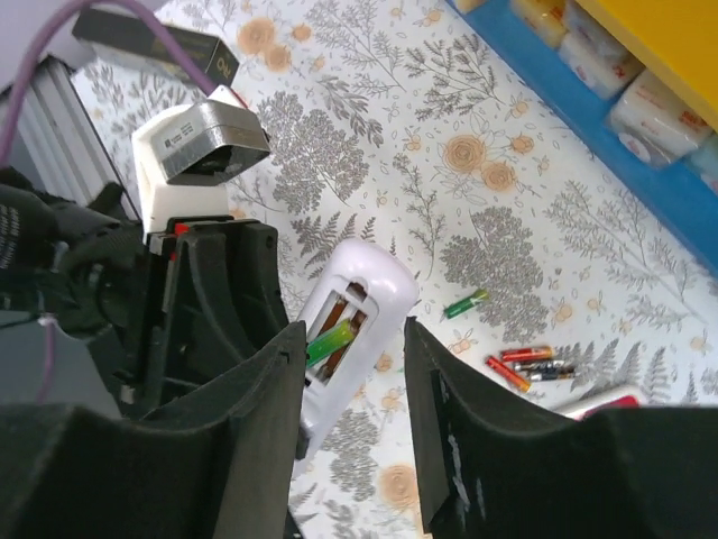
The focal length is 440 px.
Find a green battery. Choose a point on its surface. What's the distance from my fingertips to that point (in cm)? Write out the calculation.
Where the fingertips would meet: pixel (355, 331), depth ≈ 14.9 cm
Green battery: pixel (479, 297), depth ≈ 41.0 cm
Forward = object depth - fingertip depth = 41.0 - 14.9 = 26.1 cm
Right of the fingertips ≈ 11.3 cm
Down from the fingertips ≈ 0.2 cm
Straight-line distance = √(forward² + right² + down²) = √(26.1² + 11.3² + 0.2²) = 28.4 cm
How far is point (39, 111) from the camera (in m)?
0.561
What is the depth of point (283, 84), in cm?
48.9
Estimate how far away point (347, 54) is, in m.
0.478
